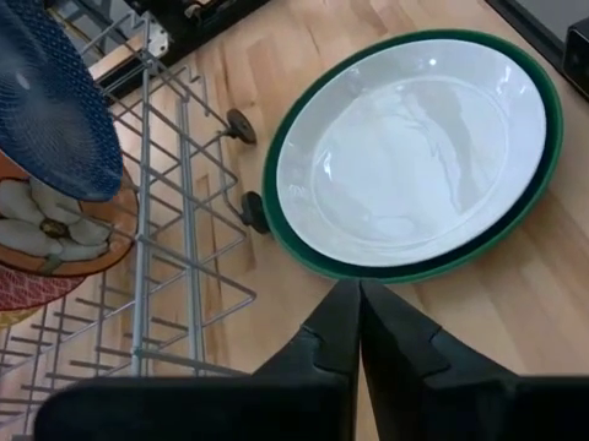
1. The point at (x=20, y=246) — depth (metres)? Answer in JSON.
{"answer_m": 0.344}
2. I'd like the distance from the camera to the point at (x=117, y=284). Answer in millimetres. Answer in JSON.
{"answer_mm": 475}
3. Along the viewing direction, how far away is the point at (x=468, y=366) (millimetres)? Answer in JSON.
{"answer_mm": 58}
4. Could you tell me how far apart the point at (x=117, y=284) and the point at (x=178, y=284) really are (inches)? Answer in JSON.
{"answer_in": 3.7}
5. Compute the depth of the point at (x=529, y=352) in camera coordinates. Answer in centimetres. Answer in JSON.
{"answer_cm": 24.8}
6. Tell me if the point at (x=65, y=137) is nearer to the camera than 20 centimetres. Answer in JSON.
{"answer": false}
